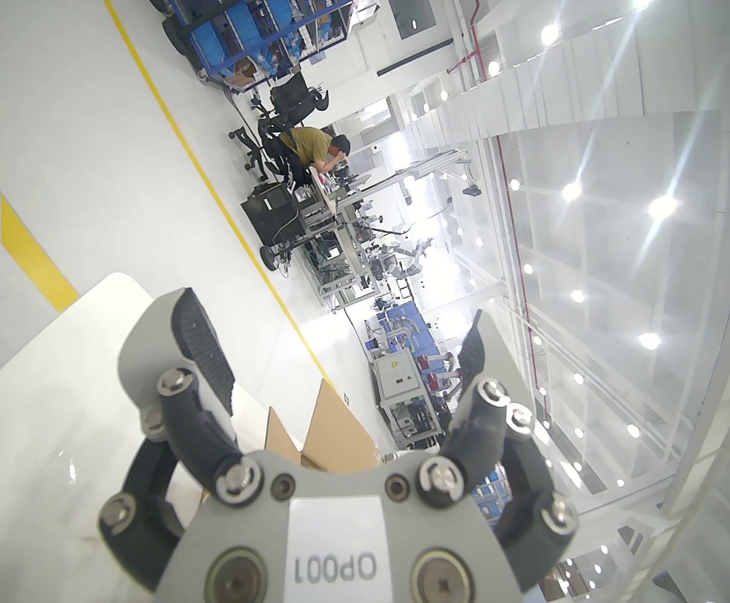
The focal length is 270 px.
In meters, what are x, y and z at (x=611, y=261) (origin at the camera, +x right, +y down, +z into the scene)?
(4.101, -0.540, 3.996)

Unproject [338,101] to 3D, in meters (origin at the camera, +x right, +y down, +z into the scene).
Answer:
(-0.176, -4.090, 5.591)

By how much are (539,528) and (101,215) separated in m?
1.63

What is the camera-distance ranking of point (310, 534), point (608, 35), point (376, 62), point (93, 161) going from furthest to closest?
1. point (376, 62)
2. point (608, 35)
3. point (93, 161)
4. point (310, 534)

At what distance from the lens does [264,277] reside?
8.539 feet

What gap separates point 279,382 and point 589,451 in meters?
7.50

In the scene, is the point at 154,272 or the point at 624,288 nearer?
the point at 154,272

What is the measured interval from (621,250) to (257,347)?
5101mm

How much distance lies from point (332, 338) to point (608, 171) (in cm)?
442.2

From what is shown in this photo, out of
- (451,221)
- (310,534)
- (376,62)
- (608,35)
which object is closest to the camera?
(310,534)

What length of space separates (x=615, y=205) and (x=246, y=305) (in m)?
4.92

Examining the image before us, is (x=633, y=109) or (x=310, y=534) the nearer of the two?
(x=310, y=534)

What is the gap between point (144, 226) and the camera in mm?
1380

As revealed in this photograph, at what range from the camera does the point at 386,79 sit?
547.5 centimetres

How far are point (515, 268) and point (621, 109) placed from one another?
4198 millimetres

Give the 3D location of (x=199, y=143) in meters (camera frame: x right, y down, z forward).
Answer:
(-1.287, -1.344, 2.321)

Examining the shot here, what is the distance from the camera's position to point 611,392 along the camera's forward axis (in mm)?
4550

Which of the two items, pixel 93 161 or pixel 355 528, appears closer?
pixel 355 528

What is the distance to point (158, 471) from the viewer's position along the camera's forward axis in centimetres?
8.4

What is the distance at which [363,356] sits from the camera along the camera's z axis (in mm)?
5336

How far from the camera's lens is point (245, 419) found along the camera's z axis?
21.07 inches

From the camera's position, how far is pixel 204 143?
94.38 inches

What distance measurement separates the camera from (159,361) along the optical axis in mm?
94
